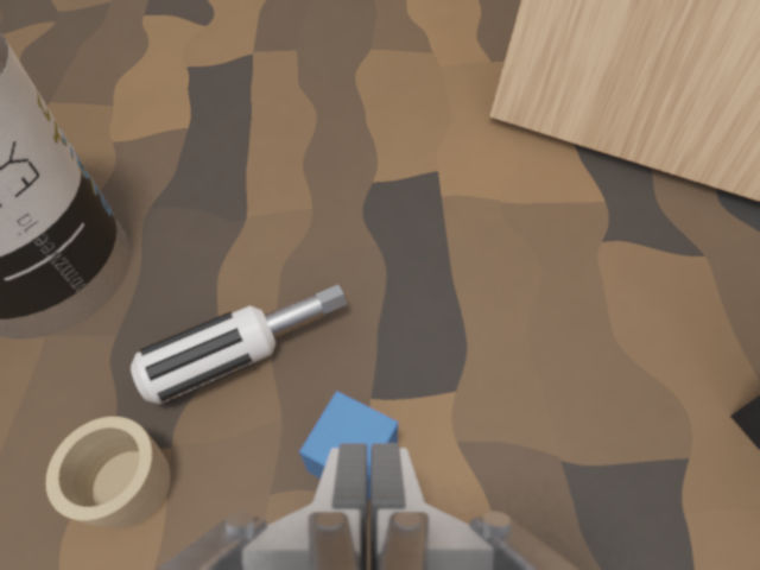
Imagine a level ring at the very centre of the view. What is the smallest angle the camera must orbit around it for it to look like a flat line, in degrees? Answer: 56
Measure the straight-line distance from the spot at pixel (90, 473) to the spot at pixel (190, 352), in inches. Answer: 2
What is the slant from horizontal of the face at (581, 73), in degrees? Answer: 71
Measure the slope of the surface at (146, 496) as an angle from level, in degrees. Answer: 87
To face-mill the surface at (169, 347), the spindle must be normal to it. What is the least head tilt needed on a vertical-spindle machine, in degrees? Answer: 7
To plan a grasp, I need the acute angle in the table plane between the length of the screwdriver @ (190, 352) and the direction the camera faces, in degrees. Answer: 64
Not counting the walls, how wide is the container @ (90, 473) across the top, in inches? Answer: 1
